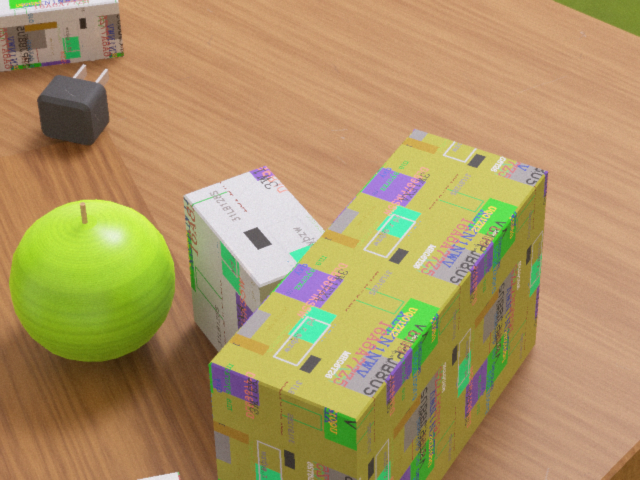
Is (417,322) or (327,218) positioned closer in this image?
(417,322)

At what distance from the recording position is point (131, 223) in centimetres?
79.5

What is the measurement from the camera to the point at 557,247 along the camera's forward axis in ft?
2.868

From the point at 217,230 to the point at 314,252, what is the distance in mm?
65

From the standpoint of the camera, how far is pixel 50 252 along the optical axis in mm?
782

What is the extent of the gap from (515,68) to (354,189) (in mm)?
134

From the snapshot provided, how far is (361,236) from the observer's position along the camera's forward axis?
0.728m

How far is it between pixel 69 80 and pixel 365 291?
0.295 metres

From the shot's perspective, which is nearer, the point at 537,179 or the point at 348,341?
the point at 348,341

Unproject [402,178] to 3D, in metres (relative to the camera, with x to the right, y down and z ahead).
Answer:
(0.034, -0.025, 0.756)

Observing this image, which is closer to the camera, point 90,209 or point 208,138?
point 90,209

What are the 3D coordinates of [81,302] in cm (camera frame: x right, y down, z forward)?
(-10.0, 2.6, 77.6)

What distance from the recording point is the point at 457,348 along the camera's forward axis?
0.726 metres

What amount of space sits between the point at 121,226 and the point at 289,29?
0.867 feet

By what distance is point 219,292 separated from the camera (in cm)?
79.2

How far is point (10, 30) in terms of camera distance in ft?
3.210

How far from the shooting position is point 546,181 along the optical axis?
2.496 ft
